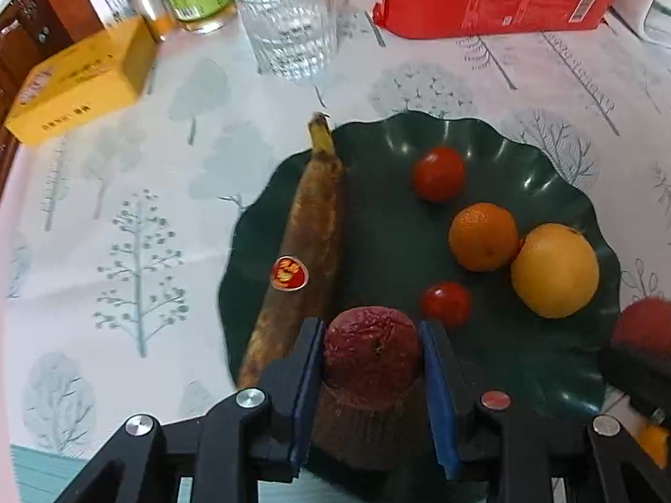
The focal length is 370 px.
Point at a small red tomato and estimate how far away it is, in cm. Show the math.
Pixel: (439, 173)
Opposite edges: (438, 146), (438, 203)
Span in the image = 203 - 146 = 57 px
True span ~ 3.5 cm
Distance = focal length * true span / span in the image = 370 * 3.5 / 57 = 22.7 cm
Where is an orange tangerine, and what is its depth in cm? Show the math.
Pixel: (482, 236)
Opposite edges: (468, 205), (497, 269)
Span in the image = sqrt((497 - 468)**2 + (269 - 205)**2) = 70 px
True span ~ 3.9 cm
Distance = focal length * true span / span in the image = 370 * 3.9 / 70 = 20.6 cm
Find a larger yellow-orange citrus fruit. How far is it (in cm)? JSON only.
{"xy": [556, 269], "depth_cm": 17.5}
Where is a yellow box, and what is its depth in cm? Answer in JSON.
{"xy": [85, 82], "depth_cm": 25.7}
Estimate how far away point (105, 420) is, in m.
0.19
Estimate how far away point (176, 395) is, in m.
0.20
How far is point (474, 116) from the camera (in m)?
0.28
